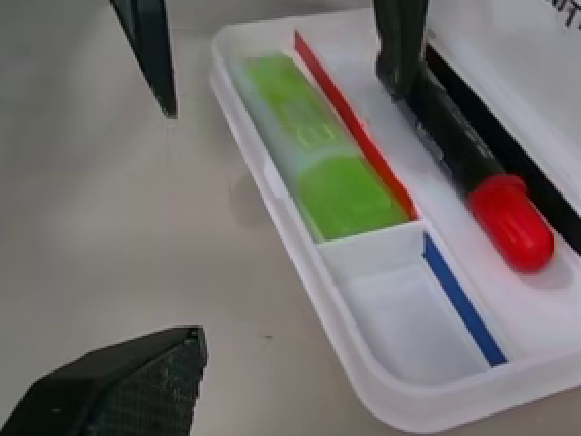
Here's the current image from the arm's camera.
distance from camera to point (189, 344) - 0.101 m
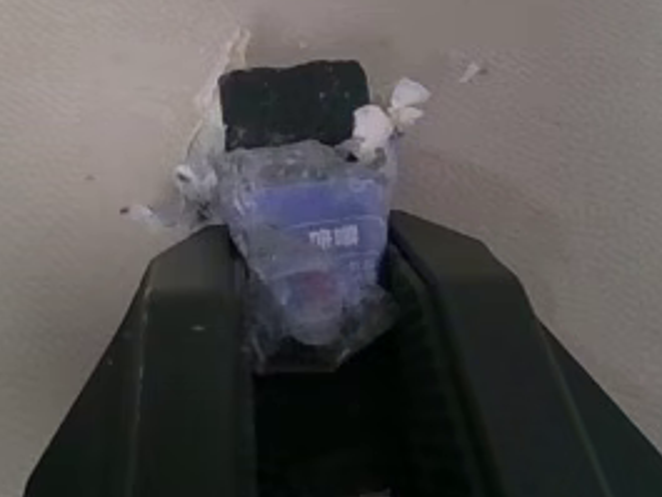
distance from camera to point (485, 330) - 0.074 m
